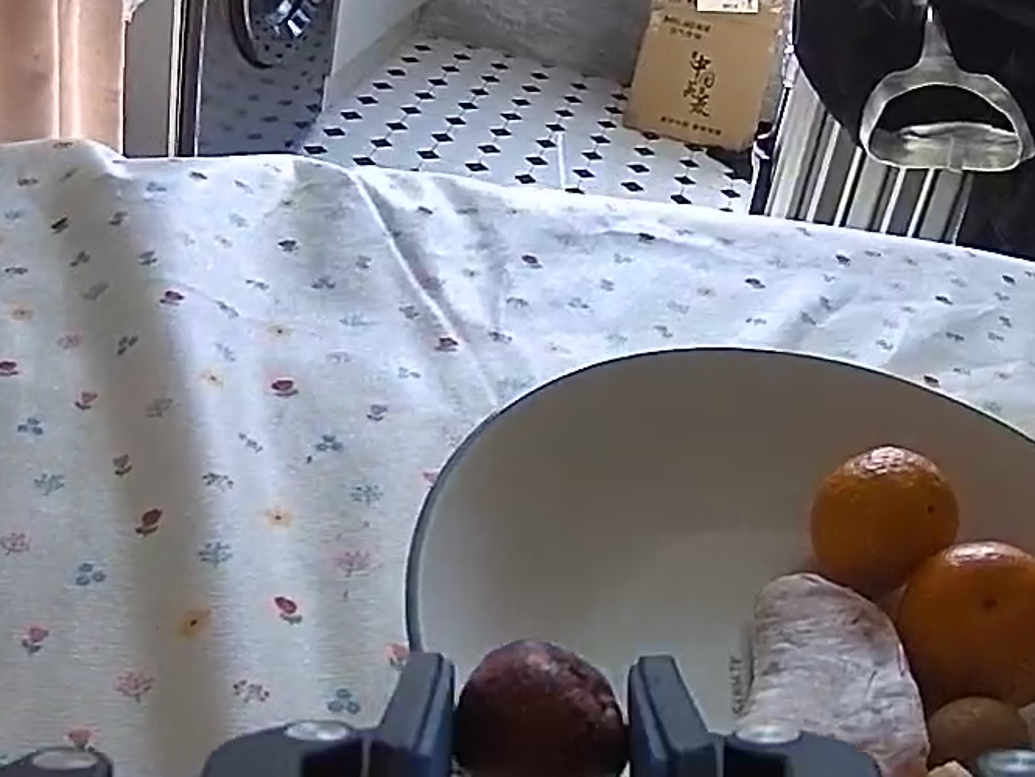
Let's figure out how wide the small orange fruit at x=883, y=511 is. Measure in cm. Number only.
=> 4.0
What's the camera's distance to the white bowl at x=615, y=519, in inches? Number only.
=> 11.2
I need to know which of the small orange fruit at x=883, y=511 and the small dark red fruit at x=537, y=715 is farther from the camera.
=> small orange fruit
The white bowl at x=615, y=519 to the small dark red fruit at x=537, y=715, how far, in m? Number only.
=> 0.156
